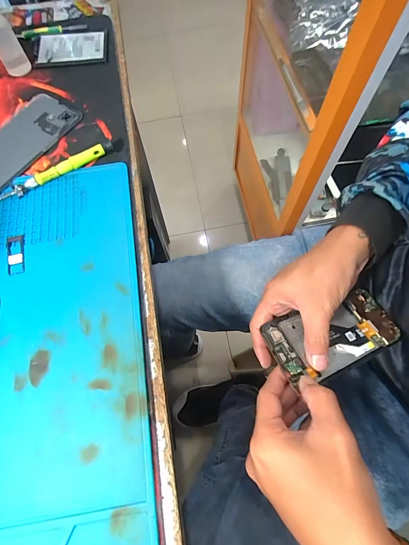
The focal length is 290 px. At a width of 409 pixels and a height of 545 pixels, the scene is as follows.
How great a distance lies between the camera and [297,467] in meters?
0.194

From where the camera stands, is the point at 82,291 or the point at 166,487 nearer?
the point at 166,487

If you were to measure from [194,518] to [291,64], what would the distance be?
734 millimetres

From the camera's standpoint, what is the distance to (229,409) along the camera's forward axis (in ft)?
2.316

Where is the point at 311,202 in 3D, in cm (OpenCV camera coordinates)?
(21.4, -14.1, 58.9)

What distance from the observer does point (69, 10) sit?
41.9cm

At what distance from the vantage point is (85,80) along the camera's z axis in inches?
14.43

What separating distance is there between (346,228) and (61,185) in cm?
29.4

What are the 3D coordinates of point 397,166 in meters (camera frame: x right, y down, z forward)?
(0.196, -0.108, 0.298)

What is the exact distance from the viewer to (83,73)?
37.3cm

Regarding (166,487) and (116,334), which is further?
(116,334)

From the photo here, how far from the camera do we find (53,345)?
0.810 feet

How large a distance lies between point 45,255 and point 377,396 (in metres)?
0.392

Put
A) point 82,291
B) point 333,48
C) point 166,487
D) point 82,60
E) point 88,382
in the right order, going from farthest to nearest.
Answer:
point 333,48, point 82,60, point 82,291, point 88,382, point 166,487

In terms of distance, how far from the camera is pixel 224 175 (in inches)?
42.94

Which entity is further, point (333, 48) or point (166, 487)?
point (333, 48)

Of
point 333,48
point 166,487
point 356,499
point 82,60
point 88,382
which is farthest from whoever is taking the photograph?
point 333,48

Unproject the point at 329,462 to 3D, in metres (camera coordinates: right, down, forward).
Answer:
(0.083, 0.125, 0.193)

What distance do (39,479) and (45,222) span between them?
0.219 meters

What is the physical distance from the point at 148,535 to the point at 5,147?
390 millimetres

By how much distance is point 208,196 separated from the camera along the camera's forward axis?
3.594ft

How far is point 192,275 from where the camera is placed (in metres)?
0.439

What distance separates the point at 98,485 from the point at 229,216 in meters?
0.978
